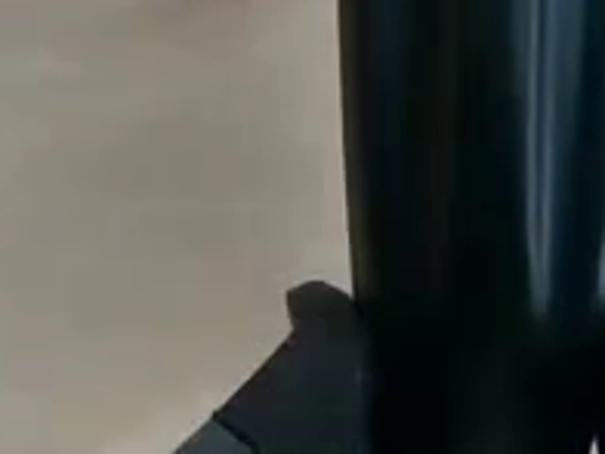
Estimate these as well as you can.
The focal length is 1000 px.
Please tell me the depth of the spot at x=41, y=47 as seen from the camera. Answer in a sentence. It's roughly 5.0 inches from the lens.
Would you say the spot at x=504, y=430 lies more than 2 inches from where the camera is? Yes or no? yes
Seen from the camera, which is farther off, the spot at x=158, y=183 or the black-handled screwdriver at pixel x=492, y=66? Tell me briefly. Looks like the spot at x=158, y=183.
